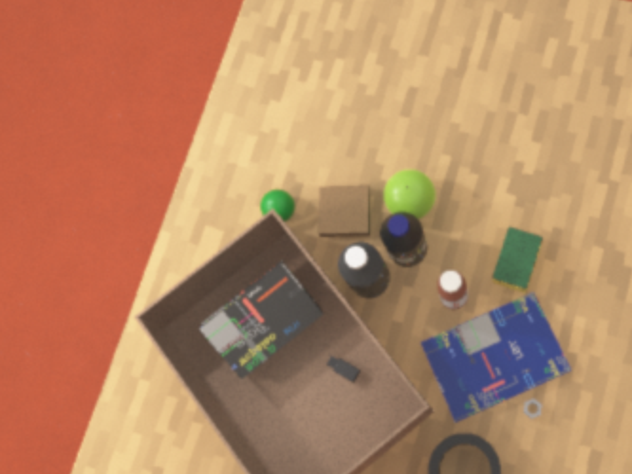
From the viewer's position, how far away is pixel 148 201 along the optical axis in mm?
2279

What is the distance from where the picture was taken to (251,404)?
1.501 metres

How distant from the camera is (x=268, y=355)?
1.456 meters

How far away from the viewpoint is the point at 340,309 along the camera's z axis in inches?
59.45

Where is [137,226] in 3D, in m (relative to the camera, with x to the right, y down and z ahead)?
(-0.414, -0.025, 2.269)

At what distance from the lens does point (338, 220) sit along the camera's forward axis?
1528 mm

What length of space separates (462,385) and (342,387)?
18.7 centimetres

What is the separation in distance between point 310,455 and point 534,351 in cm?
37.9

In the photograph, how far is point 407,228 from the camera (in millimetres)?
1372

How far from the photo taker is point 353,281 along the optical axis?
140.1 cm

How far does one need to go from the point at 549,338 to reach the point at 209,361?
0.536 m

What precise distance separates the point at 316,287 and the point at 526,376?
0.362 meters

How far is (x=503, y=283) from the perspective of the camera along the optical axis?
144.7 centimetres

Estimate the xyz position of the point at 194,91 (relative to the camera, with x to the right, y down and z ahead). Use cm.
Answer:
(-29.3, -35.3, 232.8)

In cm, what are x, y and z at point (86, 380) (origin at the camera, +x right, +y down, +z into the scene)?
(-51.0, 32.1, 220.2)

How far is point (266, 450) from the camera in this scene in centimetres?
148.0
